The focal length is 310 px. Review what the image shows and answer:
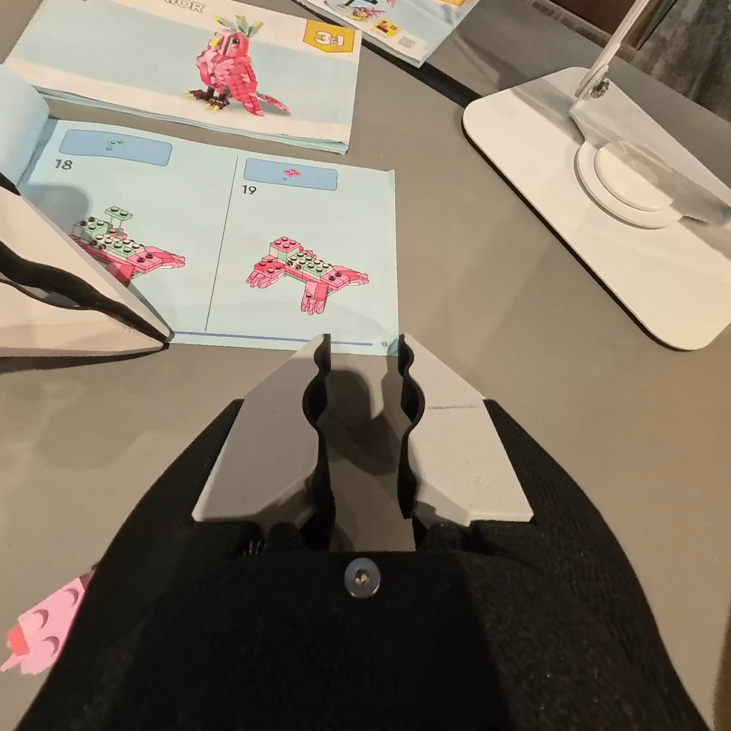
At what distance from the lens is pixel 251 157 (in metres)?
0.18

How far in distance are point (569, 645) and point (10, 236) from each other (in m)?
0.18

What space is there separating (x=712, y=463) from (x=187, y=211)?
317mm

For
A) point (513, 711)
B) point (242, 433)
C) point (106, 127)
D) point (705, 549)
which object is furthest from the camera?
point (106, 127)

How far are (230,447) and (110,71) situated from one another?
256 millimetres

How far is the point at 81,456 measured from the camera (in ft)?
0.41

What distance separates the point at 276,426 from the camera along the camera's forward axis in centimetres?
8.5

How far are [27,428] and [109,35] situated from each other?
0.801ft

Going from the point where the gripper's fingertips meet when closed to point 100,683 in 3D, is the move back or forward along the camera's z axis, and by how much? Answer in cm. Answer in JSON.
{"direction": "back", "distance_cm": 11.3}

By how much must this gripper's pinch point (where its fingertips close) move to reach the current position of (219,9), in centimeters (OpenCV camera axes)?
(-10.4, -24.0, 6.5)

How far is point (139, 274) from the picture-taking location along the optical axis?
152 mm

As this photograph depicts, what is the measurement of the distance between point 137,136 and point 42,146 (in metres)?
0.05

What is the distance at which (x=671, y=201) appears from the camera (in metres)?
0.21

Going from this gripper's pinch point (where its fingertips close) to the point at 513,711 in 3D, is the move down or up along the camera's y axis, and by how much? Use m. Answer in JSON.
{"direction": "down", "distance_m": 0.056}

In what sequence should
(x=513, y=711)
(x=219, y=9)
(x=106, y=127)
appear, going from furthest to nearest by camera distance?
(x=219, y=9), (x=106, y=127), (x=513, y=711)

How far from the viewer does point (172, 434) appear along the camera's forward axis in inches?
5.22

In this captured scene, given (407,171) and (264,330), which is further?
(407,171)

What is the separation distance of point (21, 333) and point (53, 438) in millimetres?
49

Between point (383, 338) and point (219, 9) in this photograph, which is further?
point (219, 9)

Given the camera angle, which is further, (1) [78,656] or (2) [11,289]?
(2) [11,289]

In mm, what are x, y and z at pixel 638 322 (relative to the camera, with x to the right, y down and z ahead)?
(169, -27, 190)

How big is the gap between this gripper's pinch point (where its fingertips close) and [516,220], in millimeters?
138

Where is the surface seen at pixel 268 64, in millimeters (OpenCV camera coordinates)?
(-66, -206, 210)

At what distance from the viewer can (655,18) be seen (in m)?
1.57

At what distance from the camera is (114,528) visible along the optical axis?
0.392ft

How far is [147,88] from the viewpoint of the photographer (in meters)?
0.19

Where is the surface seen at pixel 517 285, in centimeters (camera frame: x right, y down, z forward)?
(9.2, -4.8, 18.5)
